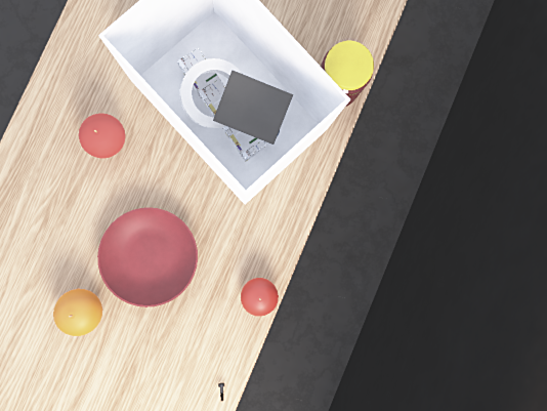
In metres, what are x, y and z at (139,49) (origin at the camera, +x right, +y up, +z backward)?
(-0.216, 0.252, -0.870)

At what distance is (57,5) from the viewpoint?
1734 millimetres

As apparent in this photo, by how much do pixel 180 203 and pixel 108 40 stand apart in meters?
0.308

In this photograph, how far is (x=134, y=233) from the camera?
3.093 ft

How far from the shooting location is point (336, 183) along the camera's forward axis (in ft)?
5.753

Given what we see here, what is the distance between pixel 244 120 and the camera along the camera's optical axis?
83.9cm

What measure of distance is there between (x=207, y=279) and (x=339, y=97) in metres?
0.395

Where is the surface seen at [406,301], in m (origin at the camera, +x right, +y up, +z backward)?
(0.351, -0.255, -1.433)

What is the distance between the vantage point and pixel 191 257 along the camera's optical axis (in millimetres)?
932

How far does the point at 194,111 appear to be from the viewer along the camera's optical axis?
86.7 cm

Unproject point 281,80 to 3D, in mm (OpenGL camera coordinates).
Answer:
(14, 222, -957)

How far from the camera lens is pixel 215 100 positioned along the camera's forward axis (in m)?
0.930

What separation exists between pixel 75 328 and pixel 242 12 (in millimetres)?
569

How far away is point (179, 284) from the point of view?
0.929 meters

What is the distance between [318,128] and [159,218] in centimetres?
34.3

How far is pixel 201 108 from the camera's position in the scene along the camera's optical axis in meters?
0.964
